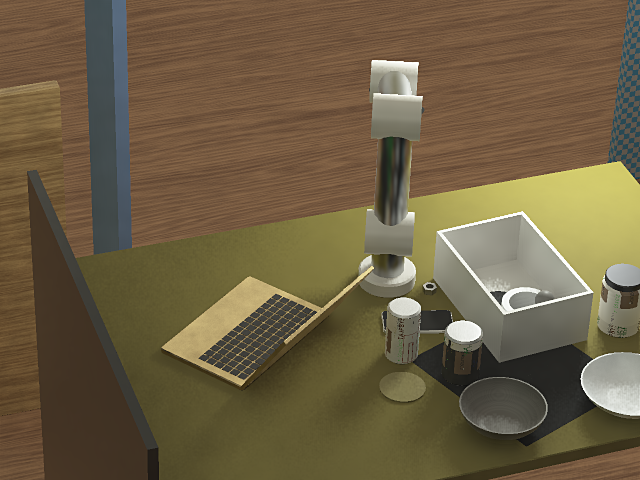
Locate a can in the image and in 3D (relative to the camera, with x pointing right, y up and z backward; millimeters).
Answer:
[402,330], at (161, -177, -4259)

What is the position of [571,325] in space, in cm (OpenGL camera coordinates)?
(50.2, -17.1, -435.3)

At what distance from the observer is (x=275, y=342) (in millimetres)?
4340

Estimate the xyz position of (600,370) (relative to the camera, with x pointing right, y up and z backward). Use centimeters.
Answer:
(55.1, -25.6, -428.4)

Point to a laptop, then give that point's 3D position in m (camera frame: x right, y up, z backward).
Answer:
(249, 331), at (-0.141, -0.183, -4.364)

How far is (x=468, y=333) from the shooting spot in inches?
166.25

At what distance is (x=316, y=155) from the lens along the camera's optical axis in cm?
661.0

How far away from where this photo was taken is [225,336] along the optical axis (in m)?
4.35

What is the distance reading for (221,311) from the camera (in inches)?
173.87

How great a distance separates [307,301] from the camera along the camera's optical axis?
4472 millimetres

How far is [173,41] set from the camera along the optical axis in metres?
7.13

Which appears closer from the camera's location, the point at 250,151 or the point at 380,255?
the point at 380,255

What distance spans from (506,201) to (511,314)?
1.874 ft

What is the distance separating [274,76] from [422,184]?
74.5 centimetres

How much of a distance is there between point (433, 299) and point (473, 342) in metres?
0.30

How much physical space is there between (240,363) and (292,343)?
0.12 meters

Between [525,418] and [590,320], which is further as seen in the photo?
[590,320]

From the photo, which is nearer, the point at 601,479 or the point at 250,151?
the point at 601,479

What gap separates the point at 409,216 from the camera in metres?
4.43
